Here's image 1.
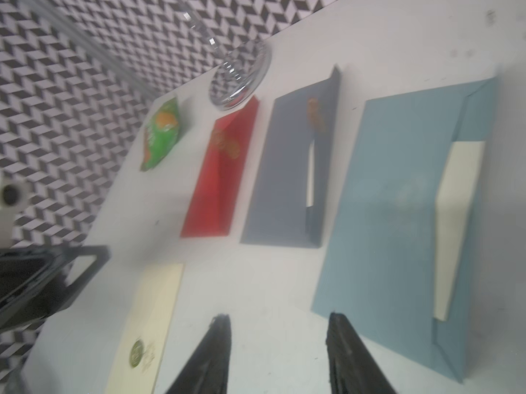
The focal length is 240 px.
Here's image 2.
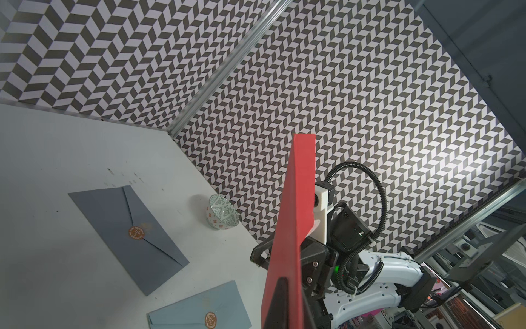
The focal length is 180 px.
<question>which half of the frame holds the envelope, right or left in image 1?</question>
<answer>right</answer>
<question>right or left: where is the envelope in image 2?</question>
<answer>left</answer>
